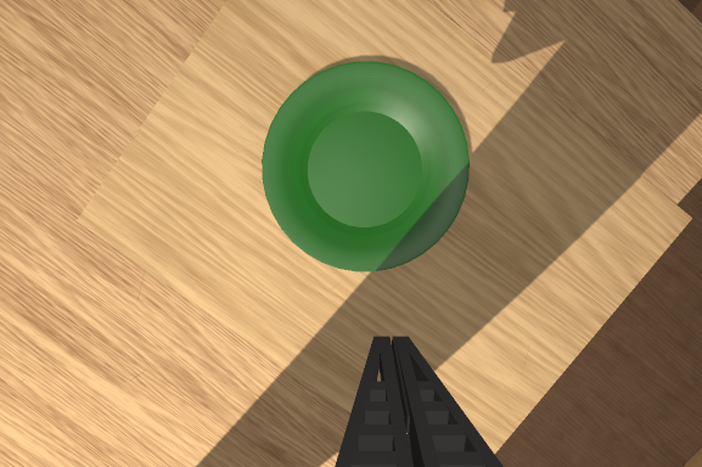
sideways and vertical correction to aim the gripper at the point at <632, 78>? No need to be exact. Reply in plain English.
Go 26 centimetres right and 8 centimetres up.

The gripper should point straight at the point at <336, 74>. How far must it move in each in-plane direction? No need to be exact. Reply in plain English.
It needs 2 centimetres left and 8 centimetres up.

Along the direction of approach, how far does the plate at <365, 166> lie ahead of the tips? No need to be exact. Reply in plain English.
Approx. 28 centimetres.

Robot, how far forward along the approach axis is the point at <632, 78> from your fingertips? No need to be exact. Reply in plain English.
Around 32 centimetres forward.

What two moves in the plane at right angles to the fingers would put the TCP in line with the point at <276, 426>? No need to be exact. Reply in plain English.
Needs 8 centimetres left and 26 centimetres down to point at the point at <276, 426>.

